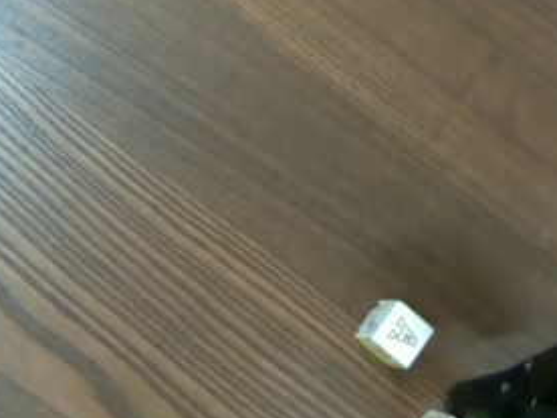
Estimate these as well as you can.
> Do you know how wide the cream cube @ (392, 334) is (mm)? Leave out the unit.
36
